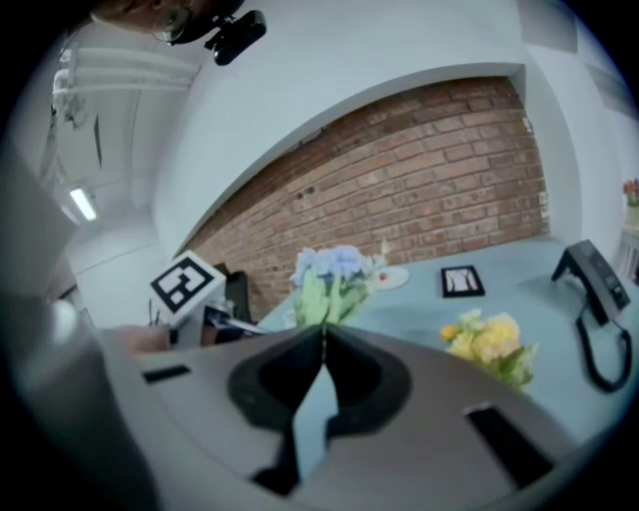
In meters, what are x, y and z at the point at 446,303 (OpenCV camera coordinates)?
(0.312, 0.140, 0.306)

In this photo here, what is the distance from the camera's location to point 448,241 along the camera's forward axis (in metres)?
0.501

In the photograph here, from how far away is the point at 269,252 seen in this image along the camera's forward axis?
96.1 cm

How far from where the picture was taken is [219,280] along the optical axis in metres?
0.122

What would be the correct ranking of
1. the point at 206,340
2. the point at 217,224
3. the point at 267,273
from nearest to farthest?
the point at 206,340, the point at 267,273, the point at 217,224

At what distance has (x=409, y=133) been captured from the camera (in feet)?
1.444

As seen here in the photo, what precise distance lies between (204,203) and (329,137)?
103.1cm

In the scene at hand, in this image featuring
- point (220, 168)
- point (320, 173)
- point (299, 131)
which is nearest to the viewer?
point (299, 131)

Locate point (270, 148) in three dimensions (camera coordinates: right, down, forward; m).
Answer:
(-0.239, -0.445, 0.565)

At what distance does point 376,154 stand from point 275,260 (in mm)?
831

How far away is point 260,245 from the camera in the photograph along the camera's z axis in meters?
0.980

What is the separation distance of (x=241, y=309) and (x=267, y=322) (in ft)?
2.002

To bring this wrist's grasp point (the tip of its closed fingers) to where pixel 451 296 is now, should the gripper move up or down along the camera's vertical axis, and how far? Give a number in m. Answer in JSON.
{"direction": "down", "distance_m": 0.073}

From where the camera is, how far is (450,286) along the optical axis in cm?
33.9

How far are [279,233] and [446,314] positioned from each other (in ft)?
2.795

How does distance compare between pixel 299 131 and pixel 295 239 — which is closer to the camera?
pixel 299 131

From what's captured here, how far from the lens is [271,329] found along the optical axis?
46.6 centimetres

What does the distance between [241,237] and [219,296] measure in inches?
42.64

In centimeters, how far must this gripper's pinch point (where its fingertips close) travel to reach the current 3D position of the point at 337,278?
7.3

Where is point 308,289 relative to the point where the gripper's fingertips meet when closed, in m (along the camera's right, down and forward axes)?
(-0.013, -0.002, 0.075)

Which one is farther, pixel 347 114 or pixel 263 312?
pixel 263 312

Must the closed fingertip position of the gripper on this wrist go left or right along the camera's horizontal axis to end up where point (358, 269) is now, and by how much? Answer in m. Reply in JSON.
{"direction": "right", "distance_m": 0.048}

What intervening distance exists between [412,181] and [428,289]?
1.321 ft

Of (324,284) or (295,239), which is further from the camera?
(295,239)

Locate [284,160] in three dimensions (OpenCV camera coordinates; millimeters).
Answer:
(-211, -467, 703)

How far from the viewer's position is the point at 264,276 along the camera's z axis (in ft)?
3.522

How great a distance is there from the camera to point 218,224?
3.816 feet
